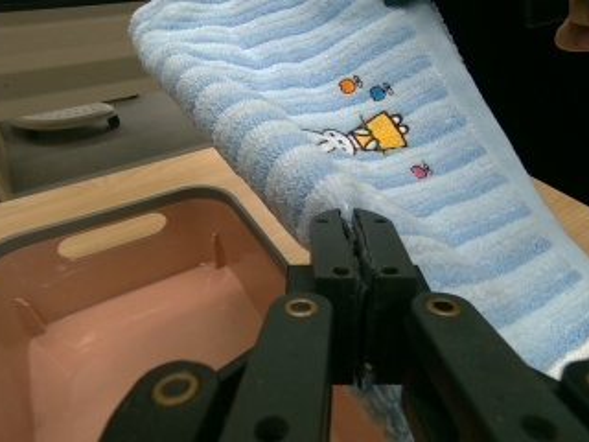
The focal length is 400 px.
Looking at this photo, is pixel column 0, row 65 farther from the camera than pixel column 186, row 179? True or false? true
At what distance from the camera does pixel column 514, row 197 appear? Round it. roughly 7 in
Compute the depth of pixel column 472, row 210 in camera coordinates. Round it. roughly 7 in
Could you tell me how far apart pixel column 111, row 345 and pixel column 514, row 197 really are? Round it. roughly 12 in
I want to know how far pixel column 124, row 339 is from the camera. Round it. roughly 13 in
depth from camera for pixel column 129, row 299
Round it. roughly 14 in
What depth would a depth sensor at the camera report for pixel column 111, row 345? Round it. roughly 13 in
